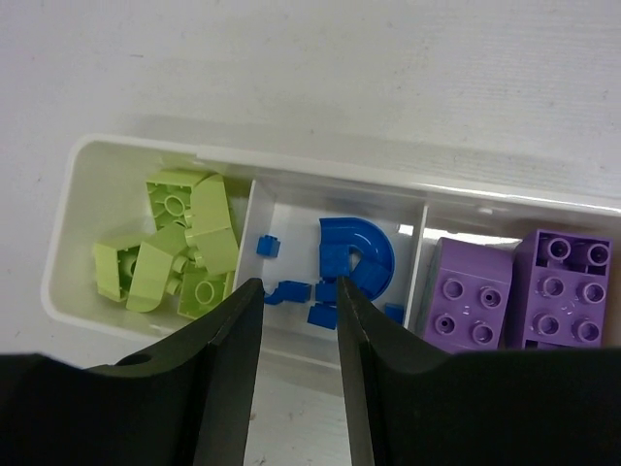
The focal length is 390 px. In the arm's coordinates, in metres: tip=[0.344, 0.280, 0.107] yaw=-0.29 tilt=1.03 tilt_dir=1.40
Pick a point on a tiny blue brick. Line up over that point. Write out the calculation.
Tiny blue brick: at (322, 315)
Where the gripper would land: (326, 286)
Error right in the image ≈ -0.002 m
Error up in the image ≈ -0.014 m
Image right, in the arm's axes = (cos(yaw), sin(yaw)) = (cos(-0.29), sin(-0.29)) = (0.958, -0.286)
Image up, in the arm's axes = (-sin(yaw), cos(yaw)) = (0.286, 0.958)
Move = error right · image right + error up · image up = -0.002 · (0.958, -0.286) + (-0.014) · (0.286, 0.958) = (-0.006, -0.013) m
Goal = tip + move = (0.344, 0.280) + (-0.006, -0.013) = (0.338, 0.267) m
Distance to move = √((-0.006)² + (-0.013)²) = 0.014 m
Lined up to begin with (within 0.02 m)? 0.014 < 0.02, so yes
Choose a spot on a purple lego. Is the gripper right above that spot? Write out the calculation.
Purple lego: at (561, 269)
Where the gripper would land: (326, 286)
Error right in the image ≈ 0.106 m
Error up in the image ≈ 0.005 m
Image right, in the arm's axes = (cos(yaw), sin(yaw)) = (cos(-0.29), sin(-0.29)) = (0.958, -0.286)
Image up, in the arm's axes = (-sin(yaw), cos(yaw)) = (0.286, 0.958)
Move = error right · image right + error up · image up = 0.106 · (0.958, -0.286) + 0.005 · (0.286, 0.958) = (0.103, -0.026) m
Goal = tip + move = (0.344, 0.280) + (0.103, -0.026) = (0.447, 0.254) m
Distance to move = √(0.103² + (-0.026)²) = 0.106 m
Lined up (within 0.02 m)? 0.106 ≥ 0.02, so no
